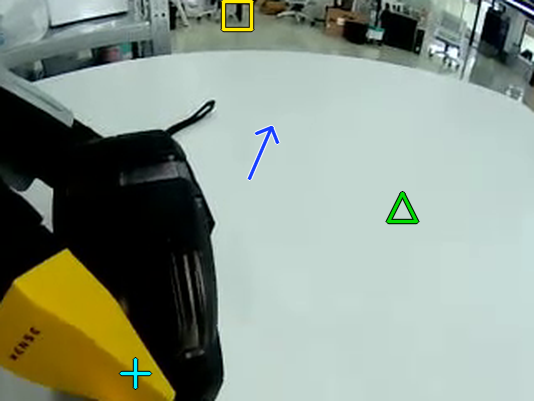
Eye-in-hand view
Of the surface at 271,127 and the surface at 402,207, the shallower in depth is the surface at 402,207.
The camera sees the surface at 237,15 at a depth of 159.4 inches.
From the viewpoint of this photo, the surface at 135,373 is 2.7 inches away.
